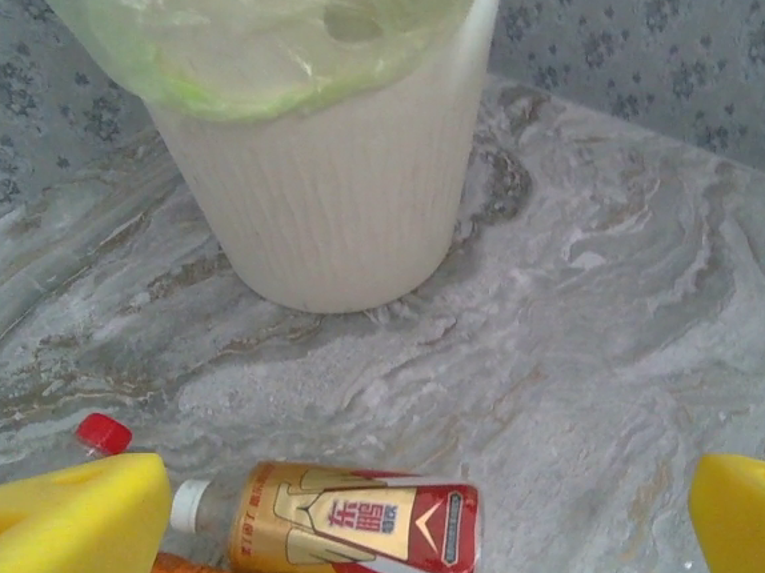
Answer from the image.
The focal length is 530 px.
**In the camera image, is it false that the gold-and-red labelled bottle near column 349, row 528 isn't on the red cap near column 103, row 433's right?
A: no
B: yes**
B

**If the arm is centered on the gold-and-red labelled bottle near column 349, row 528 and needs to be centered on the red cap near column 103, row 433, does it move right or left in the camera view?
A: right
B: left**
B

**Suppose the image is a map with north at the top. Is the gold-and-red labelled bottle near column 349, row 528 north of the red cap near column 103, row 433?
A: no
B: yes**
A

